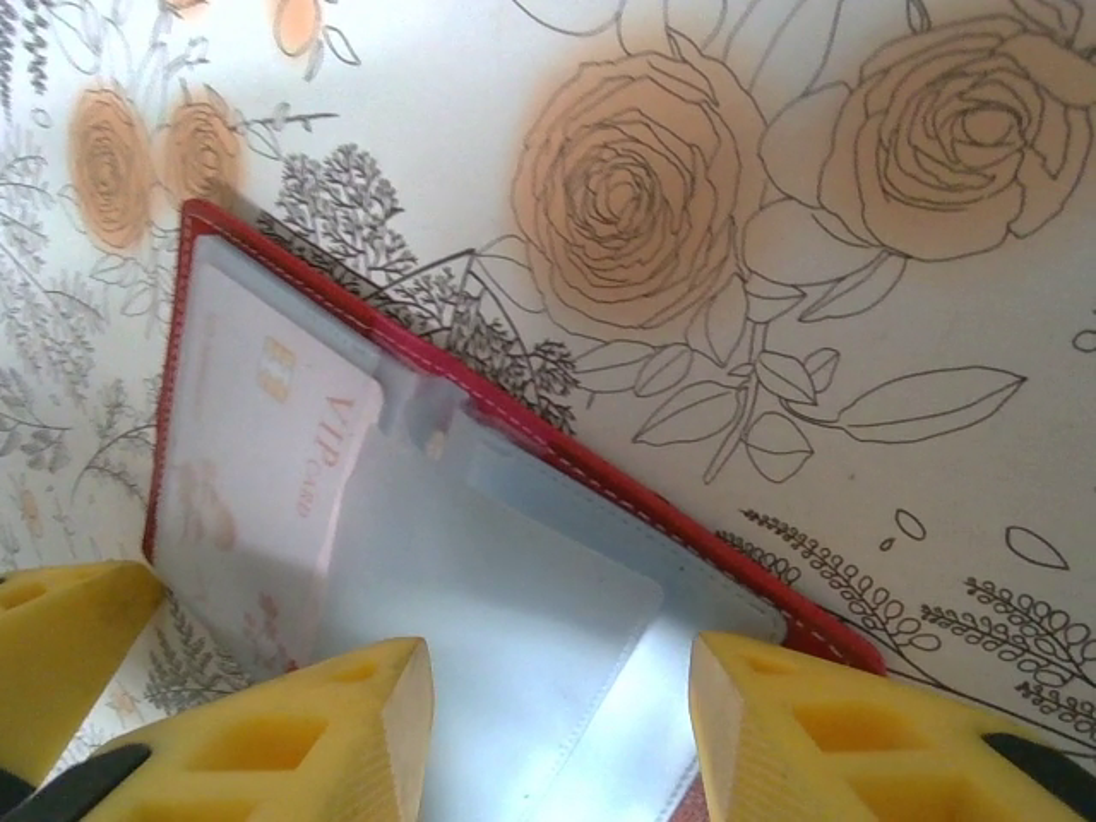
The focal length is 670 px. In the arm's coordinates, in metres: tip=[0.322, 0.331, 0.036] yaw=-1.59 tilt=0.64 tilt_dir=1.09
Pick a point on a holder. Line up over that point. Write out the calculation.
Holder: at (565, 449)
Going straight down, the gripper lands at: (619, 617)
Offset right in the picture ≈ -0.009 m
Offset up in the picture ≈ 0.026 m
Picture right, in the arm's axes = (cos(yaw), sin(yaw)) = (cos(-1.59), sin(-1.59)) = (-0.019, -1.000)
Picture up, in the arm's axes = (-sin(yaw), cos(yaw)) = (1.000, -0.019)
Move = offset right × picture right + offset up × picture up = -0.009 × (-0.019, -1.000) + 0.026 × (1.000, -0.019) = (0.026, 0.009) m
Target = tip + move = (0.322, 0.331) + (0.026, 0.009) = (0.348, 0.340) m
Distance to move = √(0.026² + 0.009²) = 0.028 m
Lined up already (within 0.02 m)? 0.028 ≥ 0.02, so no
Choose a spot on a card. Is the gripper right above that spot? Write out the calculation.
Card: at (257, 446)
Going straight down, the gripper lands at: (619, 617)
Offset right in the picture ≈ -0.081 m
Offset up in the picture ≈ 0.020 m
Picture right, in the arm's axes = (cos(yaw), sin(yaw)) = (cos(-1.59), sin(-1.59)) = (-0.019, -1.000)
Picture up, in the arm's axes = (-sin(yaw), cos(yaw)) = (1.000, -0.019)
Move = offset right × picture right + offset up × picture up = -0.081 × (-0.019, -1.000) + 0.020 × (1.000, -0.019) = (0.022, 0.081) m
Target = tip + move = (0.322, 0.331) + (0.022, 0.081) = (0.344, 0.412) m
Distance to move = √(0.022² + 0.081²) = 0.084 m
Lined up (within 0.02 m)? 0.084 ≥ 0.02, so no
